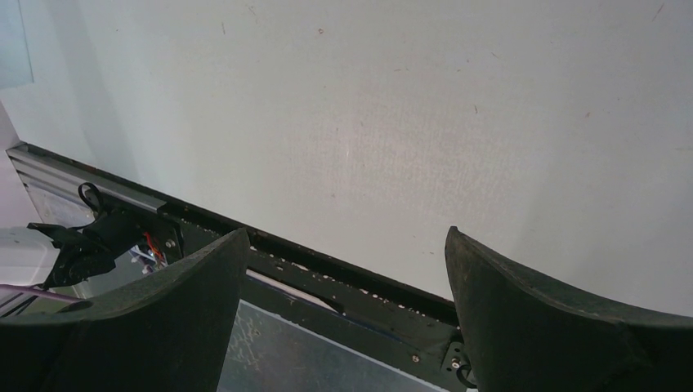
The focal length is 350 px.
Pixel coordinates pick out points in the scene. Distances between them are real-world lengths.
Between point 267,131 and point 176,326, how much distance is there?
307 millimetres

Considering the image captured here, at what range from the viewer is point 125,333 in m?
0.07

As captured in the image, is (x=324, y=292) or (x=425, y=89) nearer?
(x=425, y=89)

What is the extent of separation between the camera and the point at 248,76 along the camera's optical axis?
350 millimetres

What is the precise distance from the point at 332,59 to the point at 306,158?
108mm

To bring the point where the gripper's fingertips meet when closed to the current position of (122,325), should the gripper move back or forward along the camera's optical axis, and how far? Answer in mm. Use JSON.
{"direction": "back", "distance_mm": 84}

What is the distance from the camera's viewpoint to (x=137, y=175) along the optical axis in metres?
0.51

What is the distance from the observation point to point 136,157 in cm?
49.1

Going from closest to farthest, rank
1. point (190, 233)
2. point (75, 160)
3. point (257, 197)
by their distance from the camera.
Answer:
point (257, 197), point (190, 233), point (75, 160)

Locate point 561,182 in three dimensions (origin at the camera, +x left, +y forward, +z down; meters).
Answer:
(-0.168, 0.278, -0.011)

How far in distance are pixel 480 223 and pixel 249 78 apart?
26.4cm

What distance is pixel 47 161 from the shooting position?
0.61 metres

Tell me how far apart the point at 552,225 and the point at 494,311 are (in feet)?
0.79

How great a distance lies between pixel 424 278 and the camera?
1.262ft

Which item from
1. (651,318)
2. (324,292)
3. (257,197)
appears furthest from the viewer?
(324,292)

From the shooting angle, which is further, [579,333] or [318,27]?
[318,27]

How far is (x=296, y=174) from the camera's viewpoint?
0.39m

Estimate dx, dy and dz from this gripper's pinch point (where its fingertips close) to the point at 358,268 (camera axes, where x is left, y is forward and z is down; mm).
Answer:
(-12, 283, 71)

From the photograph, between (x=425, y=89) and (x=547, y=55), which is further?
(x=425, y=89)

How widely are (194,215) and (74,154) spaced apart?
23.5 cm

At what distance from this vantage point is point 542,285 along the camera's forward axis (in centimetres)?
8.8

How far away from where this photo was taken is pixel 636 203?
0.26 meters

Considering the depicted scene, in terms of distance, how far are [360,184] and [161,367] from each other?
289 millimetres

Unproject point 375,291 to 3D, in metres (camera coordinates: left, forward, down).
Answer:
(-0.032, 0.428, 0.115)

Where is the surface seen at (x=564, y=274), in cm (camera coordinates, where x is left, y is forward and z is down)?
(-19.4, 31.6, 7.1)

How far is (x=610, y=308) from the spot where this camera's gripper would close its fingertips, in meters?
0.10

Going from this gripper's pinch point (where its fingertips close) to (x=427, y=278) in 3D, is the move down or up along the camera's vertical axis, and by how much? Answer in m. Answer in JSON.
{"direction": "down", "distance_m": 0.072}
